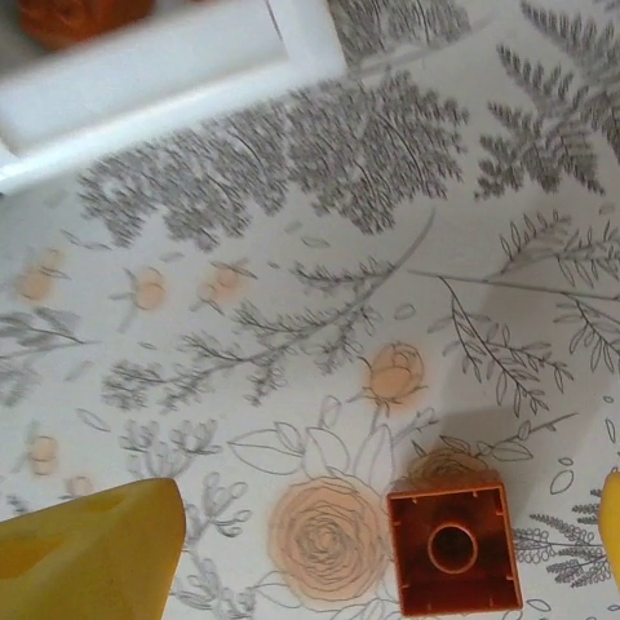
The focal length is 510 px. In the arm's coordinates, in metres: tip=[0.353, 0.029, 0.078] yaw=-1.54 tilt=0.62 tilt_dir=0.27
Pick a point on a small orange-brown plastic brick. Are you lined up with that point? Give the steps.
Small orange-brown plastic brick: pixel (454, 548)
Going straight down, the gripper lands at: (424, 457)
Error right in the picture ~ 0.009 m
Error up in the picture ~ -0.021 m
Picture right, in the arm's axes = (cos(yaw), sin(yaw)) = (cos(-1.54), sin(-1.54)) = (0.031, -1.000)
Picture up, in the arm's axes = (-sin(yaw), cos(yaw)) = (1.000, 0.031)
Move = error right * picture right + error up * picture up = 0.009 * (0.031, -1.000) + (-0.021) * (1.000, 0.031) = (-0.021, -0.010) m
New position = tip + move = (0.353, 0.029) + (-0.021, -0.010) = (0.332, 0.019) m
Length of the move = sqrt((-0.021)**2 + (-0.010)**2) = 0.023 m
Lined up (within 0.02 m)? 0.023 >= 0.02, so no
